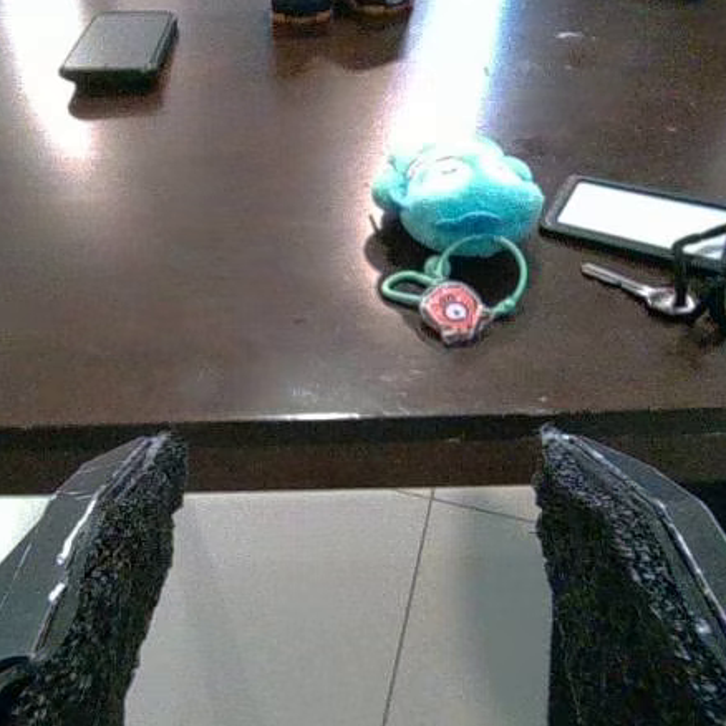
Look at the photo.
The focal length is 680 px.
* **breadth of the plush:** 77mm
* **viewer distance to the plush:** 319mm
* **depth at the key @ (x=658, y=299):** 314mm
